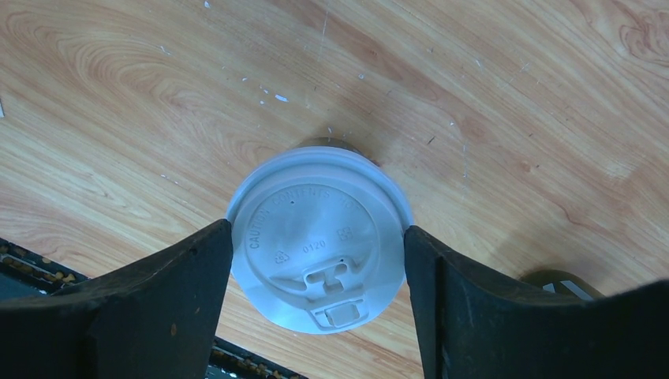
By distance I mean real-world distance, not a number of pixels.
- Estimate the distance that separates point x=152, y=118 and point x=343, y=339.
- Approximately 9.2 inches.
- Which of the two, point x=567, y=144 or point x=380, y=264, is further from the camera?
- The more distant is point x=567, y=144.
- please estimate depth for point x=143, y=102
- About 8.9 inches from the camera.
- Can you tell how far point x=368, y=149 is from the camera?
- That's 9.3 inches.
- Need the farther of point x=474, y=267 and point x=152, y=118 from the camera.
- I'd go with point x=152, y=118.
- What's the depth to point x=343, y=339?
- Depth: 11.7 inches.
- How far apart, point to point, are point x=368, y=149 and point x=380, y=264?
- Best guess: 4.2 inches.
